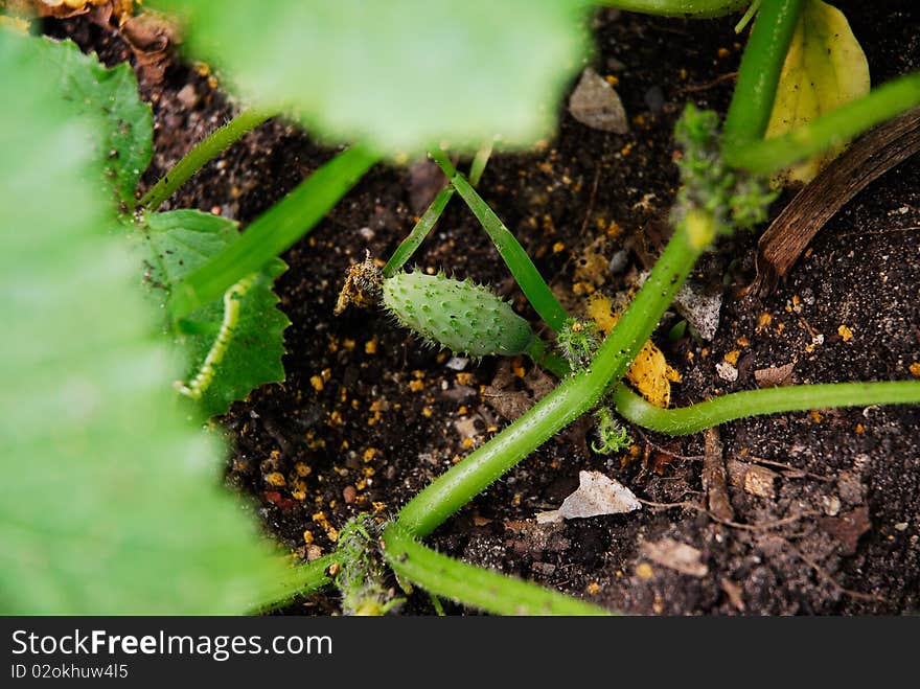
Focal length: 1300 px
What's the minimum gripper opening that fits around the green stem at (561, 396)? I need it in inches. Looks like 0.3 inches.
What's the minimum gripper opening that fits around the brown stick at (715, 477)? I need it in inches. Looks like 0.2 inches.
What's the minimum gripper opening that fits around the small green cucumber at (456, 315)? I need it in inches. Looks like 0.7 inches.
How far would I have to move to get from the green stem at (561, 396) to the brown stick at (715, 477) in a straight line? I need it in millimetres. My estimate is 44 millimetres.
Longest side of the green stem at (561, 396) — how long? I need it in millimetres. Roughly 104 millimetres.
